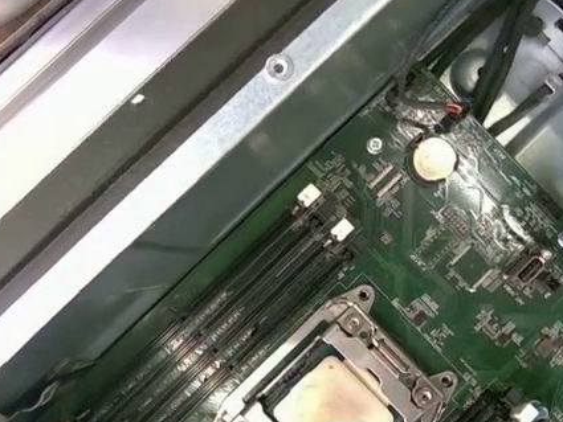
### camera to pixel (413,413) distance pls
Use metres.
0.226 metres

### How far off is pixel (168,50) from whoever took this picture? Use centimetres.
27.9 centimetres

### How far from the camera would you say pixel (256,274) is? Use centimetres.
23.9 centimetres

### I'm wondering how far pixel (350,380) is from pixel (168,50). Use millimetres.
187 millimetres

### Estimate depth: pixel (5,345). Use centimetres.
9.4 centimetres

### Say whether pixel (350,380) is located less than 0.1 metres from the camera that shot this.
No

